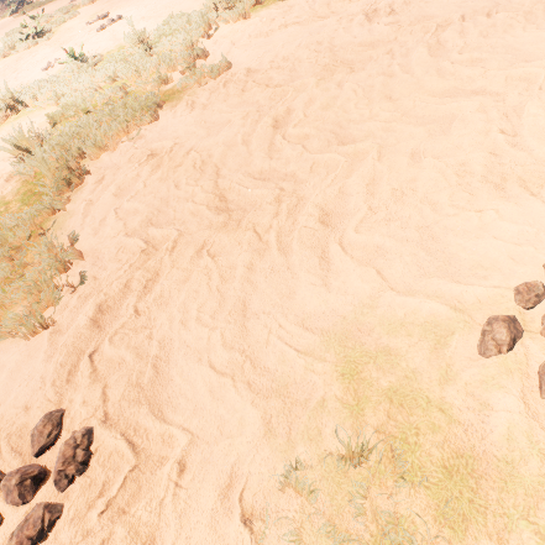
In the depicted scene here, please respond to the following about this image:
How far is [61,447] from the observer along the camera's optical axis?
1741 millimetres

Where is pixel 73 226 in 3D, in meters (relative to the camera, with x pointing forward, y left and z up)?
(3.29, 1.51, 0.36)

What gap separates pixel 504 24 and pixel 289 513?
3675 mm

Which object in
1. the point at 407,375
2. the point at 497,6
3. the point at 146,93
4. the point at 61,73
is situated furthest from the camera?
the point at 61,73

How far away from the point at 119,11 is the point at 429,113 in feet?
34.6

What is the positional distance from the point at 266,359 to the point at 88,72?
634cm

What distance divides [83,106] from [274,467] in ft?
17.4

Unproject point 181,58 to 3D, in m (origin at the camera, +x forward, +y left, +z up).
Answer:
(5.32, 1.15, 2.78)

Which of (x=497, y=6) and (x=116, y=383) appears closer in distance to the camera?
(x=116, y=383)

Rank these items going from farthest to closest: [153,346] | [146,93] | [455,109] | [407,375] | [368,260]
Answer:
[146,93]
[455,109]
[153,346]
[368,260]
[407,375]

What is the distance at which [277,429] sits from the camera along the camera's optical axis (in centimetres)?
151

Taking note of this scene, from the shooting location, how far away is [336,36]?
411cm

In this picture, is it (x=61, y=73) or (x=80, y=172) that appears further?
(x=61, y=73)

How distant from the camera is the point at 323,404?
1489mm

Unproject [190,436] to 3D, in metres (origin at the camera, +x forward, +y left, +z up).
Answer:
(1.61, 0.31, -0.65)

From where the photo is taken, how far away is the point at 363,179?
7.50 feet

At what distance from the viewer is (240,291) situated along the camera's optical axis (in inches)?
82.1

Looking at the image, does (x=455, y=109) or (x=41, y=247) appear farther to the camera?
(x=41, y=247)

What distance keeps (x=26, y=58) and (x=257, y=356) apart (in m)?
11.3

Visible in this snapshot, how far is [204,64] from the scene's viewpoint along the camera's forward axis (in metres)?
4.84

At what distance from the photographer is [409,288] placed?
1.70 metres

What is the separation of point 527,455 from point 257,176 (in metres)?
2.28

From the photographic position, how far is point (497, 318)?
1.37 metres
